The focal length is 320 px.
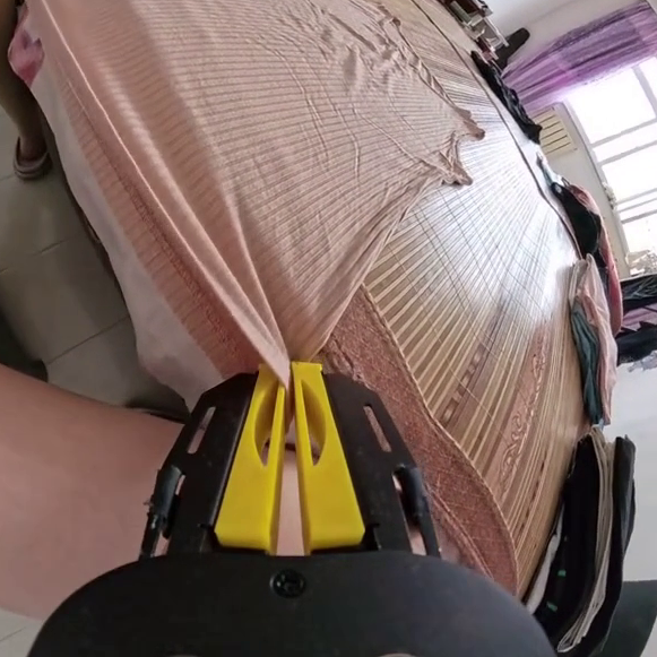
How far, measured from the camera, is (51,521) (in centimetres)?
9.5

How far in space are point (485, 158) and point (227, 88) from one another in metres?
0.561

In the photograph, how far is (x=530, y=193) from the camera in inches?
29.53

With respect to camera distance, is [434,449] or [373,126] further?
[373,126]

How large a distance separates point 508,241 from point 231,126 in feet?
1.613

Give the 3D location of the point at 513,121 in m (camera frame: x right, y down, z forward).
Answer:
(0.747, -0.796, 0.980)

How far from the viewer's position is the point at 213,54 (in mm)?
197

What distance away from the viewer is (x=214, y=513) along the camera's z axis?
5.9 centimetres

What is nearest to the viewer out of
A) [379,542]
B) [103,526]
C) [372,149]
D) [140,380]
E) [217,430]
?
[379,542]

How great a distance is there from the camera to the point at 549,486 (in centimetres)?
38.7

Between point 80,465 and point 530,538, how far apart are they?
49.0 cm

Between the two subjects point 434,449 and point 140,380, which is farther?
point 140,380

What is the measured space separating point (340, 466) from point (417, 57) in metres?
0.754

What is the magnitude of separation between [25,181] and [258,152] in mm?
759

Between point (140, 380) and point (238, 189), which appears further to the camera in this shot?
point (140, 380)

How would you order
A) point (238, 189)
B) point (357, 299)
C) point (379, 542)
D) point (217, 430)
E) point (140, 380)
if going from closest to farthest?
point (379, 542) → point (217, 430) → point (238, 189) → point (357, 299) → point (140, 380)

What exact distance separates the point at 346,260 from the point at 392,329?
6.6cm

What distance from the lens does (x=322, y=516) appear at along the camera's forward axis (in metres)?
0.061

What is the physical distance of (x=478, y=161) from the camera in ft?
1.724

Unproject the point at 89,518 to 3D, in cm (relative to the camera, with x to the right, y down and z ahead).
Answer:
(-11.2, 9.3, 10.9)

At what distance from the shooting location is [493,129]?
0.691 meters

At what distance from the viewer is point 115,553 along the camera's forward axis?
10.7 cm

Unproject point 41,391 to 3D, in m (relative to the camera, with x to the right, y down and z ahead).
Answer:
(-0.181, 0.041, 0.147)
